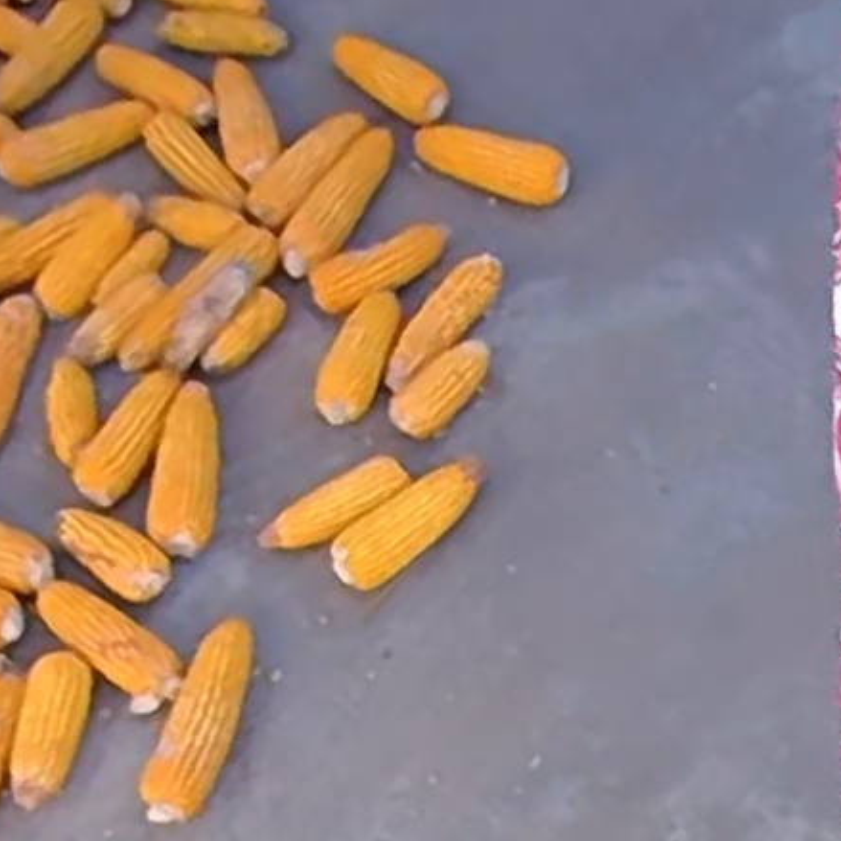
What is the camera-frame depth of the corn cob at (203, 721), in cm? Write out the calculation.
Edge pixels: (243, 620), (157, 824)
Physical span across the view ≈ 20.1 cm
Span in pixels = √((243 - 157)² + (824 - 620)²) = 221 px
Focal length ≈ 1390 px
Depth = focal length · physical span / span in pixels = 1390 · 20.1 / 221 = 126.4 cm
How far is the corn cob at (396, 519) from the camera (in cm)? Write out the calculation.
Edge pixels: (336, 576), (481, 475)
Physical span across the view ≈ 17.2 cm
Span in pixels = √((481 - 336)² + (576 - 475)²) = 177 px
Depth = focal length · physical span / span in pixels = 1390 · 17.2 / 177 = 135.1 cm
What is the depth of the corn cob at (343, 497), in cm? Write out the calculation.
Edge pixels: (267, 549), (395, 459)
Physical span across the view ≈ 15.4 cm
Span in pixels = √((395 - 267)² + (549 - 459)²) = 156 px
Depth = focal length · physical span / span in pixels = 1390 · 15.4 / 156 = 137.2 cm
